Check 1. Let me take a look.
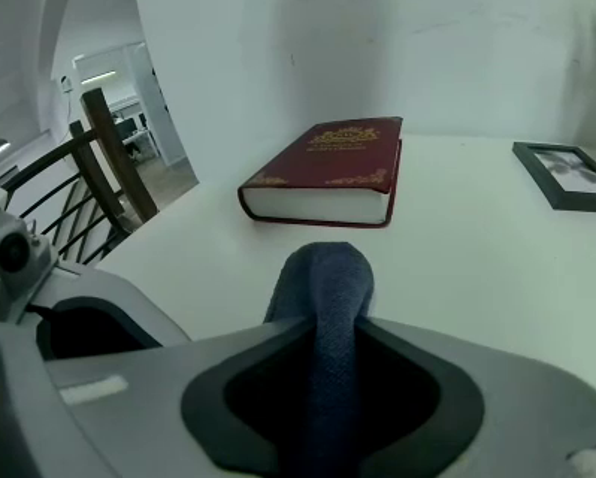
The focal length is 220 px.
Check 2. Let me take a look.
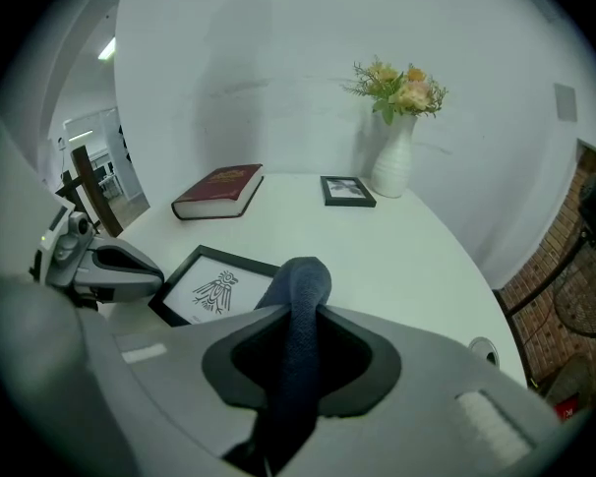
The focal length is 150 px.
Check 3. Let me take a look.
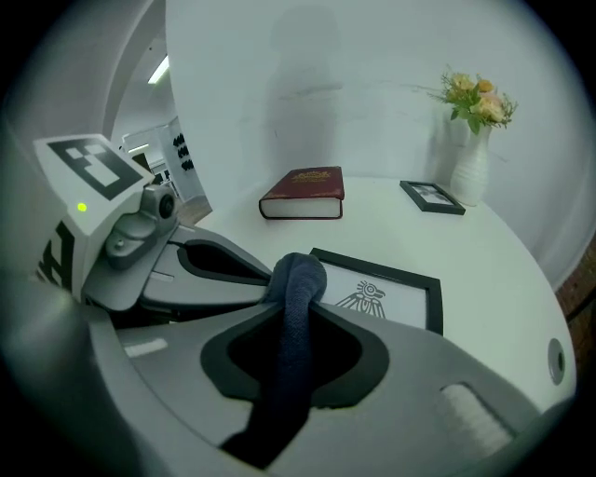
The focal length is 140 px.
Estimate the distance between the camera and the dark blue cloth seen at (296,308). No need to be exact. 4 inches
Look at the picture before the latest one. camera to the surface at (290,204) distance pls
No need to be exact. 12 inches
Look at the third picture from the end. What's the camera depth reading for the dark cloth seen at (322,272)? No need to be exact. 5 inches
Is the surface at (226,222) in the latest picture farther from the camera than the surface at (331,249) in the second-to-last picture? Yes
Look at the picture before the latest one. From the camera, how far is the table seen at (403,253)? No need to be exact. 8 inches
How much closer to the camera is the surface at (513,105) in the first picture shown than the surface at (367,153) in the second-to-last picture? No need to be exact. 7 inches
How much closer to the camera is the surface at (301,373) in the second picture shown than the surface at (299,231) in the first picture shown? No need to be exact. 6 inches
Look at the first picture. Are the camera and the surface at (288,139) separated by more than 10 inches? Yes
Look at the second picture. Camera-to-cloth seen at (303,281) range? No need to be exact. 4 inches
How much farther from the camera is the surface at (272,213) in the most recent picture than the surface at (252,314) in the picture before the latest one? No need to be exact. 8 inches
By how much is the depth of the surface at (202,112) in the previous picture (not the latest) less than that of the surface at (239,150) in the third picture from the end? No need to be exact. 10 inches
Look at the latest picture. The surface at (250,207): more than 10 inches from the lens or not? Yes
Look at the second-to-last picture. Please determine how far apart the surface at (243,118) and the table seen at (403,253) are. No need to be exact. 21 inches
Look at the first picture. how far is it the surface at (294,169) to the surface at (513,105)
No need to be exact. 14 inches
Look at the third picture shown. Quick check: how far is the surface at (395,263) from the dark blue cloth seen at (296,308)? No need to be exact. 5 inches
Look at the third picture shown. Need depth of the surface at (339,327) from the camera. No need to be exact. 3 inches
